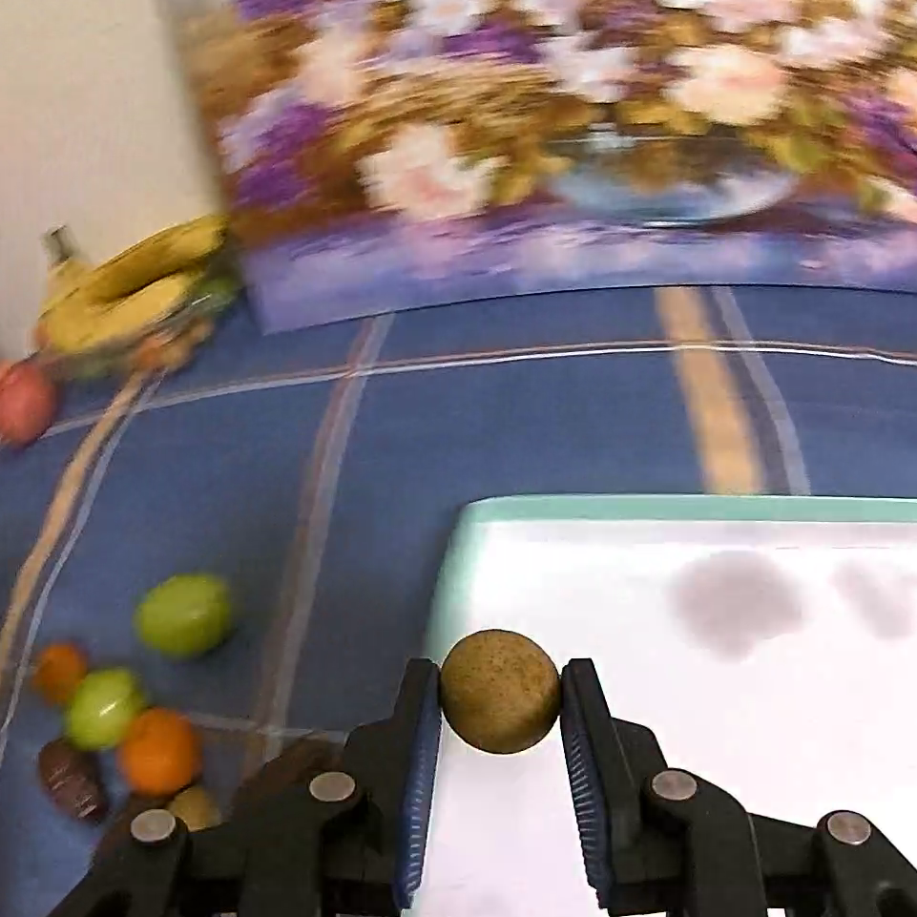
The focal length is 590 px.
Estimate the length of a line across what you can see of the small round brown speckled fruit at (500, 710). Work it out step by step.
Physical span ≈ 2.5 cm
Edges: (500, 630), (500, 755)
Apparent span = 755 − 630 = 125 px
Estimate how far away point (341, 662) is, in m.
0.244
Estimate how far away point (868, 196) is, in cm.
28.9
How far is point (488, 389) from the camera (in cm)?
32.4
